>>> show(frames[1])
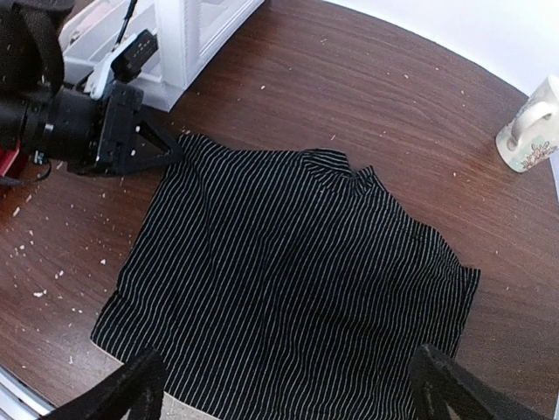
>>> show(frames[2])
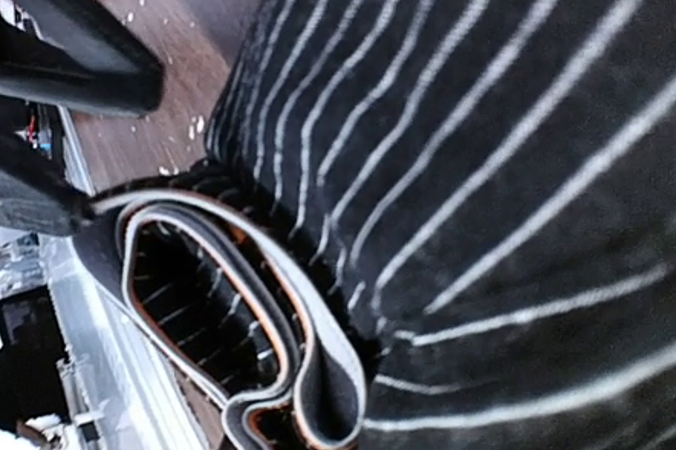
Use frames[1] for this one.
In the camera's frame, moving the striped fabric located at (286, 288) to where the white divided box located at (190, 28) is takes 8.1 cm to the left, 22.2 cm up and 4.1 cm back.
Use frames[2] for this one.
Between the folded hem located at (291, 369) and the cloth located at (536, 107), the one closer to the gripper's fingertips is the folded hem.
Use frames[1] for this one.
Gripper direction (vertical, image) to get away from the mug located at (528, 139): down.
